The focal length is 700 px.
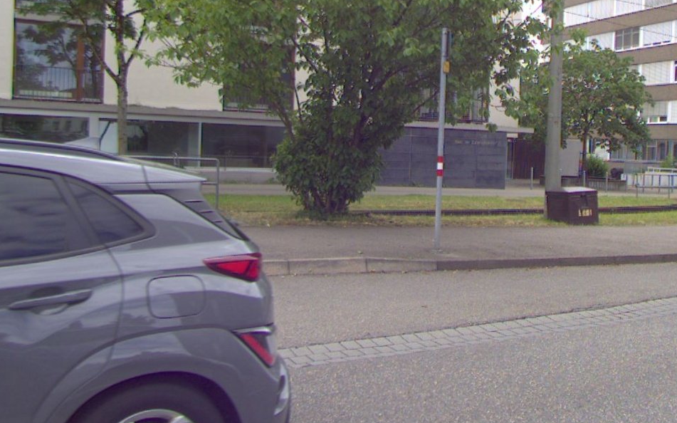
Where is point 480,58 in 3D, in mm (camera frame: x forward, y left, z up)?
(10551, -2204, 2271)

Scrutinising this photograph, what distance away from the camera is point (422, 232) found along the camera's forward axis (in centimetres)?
1084

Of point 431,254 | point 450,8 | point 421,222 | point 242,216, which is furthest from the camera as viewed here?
point 421,222

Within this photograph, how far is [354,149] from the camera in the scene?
1170cm

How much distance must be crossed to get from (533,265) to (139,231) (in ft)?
22.3

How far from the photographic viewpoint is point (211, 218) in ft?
11.0

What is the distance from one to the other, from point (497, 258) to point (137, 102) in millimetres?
16242

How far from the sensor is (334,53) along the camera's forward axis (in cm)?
1278

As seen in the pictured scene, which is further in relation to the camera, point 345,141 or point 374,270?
point 345,141

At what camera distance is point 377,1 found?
907 cm

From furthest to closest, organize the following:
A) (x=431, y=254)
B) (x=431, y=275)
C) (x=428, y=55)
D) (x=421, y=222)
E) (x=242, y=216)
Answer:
(x=421, y=222) → (x=428, y=55) → (x=431, y=254) → (x=431, y=275) → (x=242, y=216)

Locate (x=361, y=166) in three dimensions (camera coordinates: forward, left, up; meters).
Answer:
(12.03, -0.41, 0.74)

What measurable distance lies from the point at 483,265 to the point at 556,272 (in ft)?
3.07

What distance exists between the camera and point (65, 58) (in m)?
25.7

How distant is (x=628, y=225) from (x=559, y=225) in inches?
63.6

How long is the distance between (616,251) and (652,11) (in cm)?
5654

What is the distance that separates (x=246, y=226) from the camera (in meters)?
3.14

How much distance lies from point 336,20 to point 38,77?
60.9 feet

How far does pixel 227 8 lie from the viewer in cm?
934

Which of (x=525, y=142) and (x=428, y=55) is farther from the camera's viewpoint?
(x=525, y=142)

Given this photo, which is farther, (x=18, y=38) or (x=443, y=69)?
(x=18, y=38)

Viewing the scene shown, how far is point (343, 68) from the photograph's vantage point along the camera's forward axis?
11.6 m

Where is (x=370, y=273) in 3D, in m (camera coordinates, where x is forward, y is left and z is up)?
(8.28, -0.39, -0.69)
